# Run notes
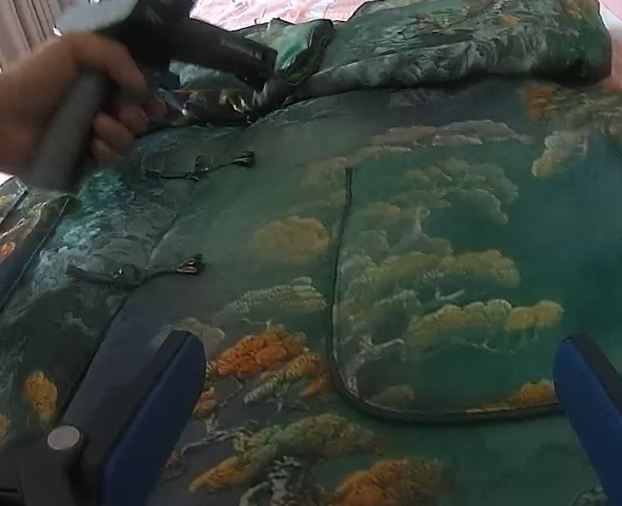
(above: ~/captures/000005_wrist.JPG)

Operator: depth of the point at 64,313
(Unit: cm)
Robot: Around 22.0 cm.
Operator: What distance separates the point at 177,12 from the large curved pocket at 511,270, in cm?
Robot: Around 25.4 cm.
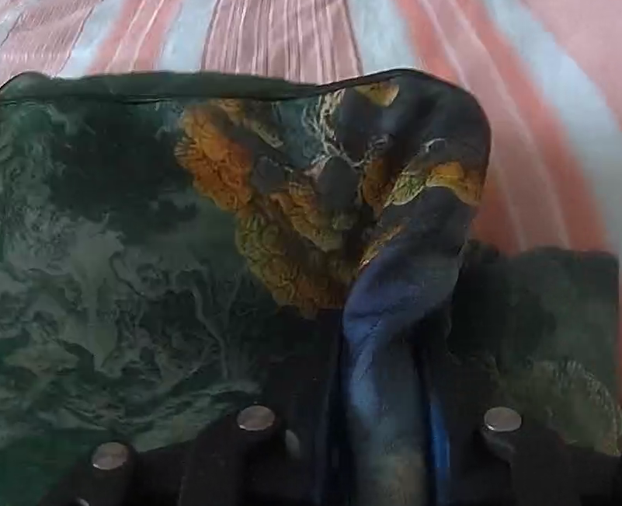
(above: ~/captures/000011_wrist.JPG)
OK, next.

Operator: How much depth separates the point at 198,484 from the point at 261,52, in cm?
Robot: Around 21.1 cm.
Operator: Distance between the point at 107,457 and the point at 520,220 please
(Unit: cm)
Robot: Around 16.8 cm.
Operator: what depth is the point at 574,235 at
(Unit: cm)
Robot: Around 17.3 cm.
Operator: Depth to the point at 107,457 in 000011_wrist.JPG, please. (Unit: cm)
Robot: Around 6.9 cm.
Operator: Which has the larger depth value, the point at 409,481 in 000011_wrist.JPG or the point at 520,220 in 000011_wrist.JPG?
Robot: The point at 520,220 in 000011_wrist.JPG.
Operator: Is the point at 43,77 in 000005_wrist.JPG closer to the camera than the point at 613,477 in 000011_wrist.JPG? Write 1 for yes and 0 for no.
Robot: 0
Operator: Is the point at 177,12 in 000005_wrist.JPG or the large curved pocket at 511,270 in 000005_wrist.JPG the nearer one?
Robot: The large curved pocket at 511,270 in 000005_wrist.JPG.
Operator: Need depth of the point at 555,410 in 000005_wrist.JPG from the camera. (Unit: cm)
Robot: Around 12.3 cm.
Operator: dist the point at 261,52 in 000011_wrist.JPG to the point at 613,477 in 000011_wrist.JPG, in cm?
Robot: Around 27.6 cm.
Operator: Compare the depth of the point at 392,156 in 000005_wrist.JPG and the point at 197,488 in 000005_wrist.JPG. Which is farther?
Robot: The point at 392,156 in 000005_wrist.JPG.
